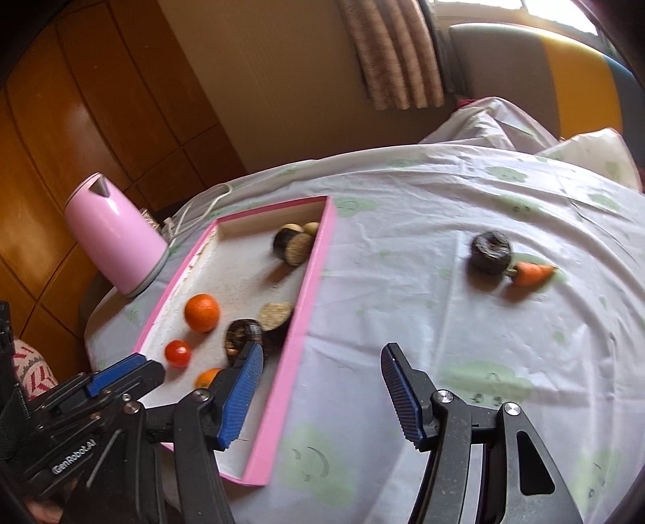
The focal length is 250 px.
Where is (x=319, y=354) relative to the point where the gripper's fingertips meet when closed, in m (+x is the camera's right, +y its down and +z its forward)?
(-0.002, 0.020, 0.060)

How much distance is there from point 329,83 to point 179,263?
115.2 centimetres

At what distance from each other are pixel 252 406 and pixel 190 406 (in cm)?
11.8

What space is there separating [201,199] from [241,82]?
1.132 meters

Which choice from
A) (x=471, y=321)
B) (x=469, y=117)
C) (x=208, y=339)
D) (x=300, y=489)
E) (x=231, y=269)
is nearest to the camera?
(x=300, y=489)

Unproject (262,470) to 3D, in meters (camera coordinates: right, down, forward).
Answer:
(-0.037, 0.120, 0.121)

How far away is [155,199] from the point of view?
1.077m

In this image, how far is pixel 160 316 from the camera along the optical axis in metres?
0.252

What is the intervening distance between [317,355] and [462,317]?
0.118m

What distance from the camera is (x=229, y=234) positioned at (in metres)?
0.361

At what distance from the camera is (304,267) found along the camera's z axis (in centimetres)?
25.9

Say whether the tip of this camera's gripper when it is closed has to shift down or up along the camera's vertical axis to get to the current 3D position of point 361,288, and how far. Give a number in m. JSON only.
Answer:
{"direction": "up", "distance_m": 0.030}

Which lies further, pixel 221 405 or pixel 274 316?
pixel 274 316

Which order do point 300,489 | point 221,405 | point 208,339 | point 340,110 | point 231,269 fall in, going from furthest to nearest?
point 340,110, point 231,269, point 208,339, point 300,489, point 221,405

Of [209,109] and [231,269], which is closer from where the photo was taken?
[231,269]

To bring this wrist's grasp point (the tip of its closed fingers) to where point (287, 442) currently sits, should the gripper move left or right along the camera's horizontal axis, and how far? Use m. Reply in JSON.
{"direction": "left", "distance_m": 0.024}

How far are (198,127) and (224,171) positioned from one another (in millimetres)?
378

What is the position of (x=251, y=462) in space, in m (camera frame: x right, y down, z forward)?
(-0.040, 0.106, 0.113)

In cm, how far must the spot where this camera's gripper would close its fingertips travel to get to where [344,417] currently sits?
6.0

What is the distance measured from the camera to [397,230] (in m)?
0.257

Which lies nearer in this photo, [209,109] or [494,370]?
[494,370]

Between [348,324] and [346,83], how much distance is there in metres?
1.237

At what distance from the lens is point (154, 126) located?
953 mm

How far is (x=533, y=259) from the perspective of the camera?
170mm

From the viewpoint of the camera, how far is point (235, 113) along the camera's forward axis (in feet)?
4.235

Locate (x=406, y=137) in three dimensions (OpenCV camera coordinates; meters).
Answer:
(0.414, -0.693, 0.996)

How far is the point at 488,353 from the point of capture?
0.465ft
